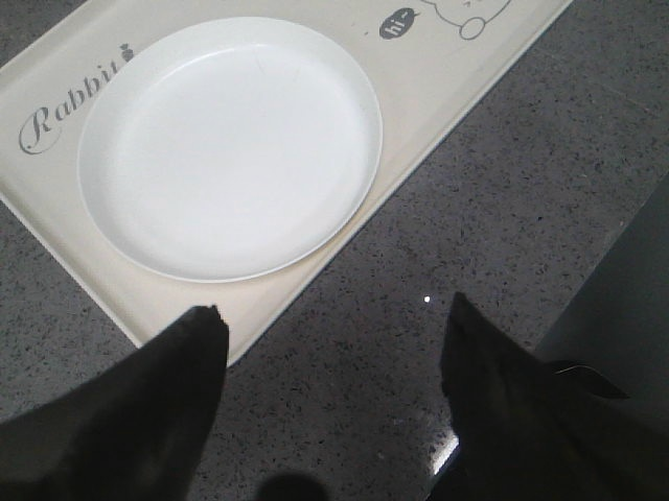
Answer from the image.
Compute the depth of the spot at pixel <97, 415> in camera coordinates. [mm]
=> 71 millimeters
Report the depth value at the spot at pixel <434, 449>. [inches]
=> 9.9 inches
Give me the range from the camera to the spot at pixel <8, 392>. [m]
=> 0.280 meters
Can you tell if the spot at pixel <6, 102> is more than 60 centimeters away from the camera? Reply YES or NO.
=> NO
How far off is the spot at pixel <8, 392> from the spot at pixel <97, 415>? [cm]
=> 26.2 centimeters
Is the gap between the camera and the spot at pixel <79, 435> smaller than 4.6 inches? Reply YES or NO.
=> YES
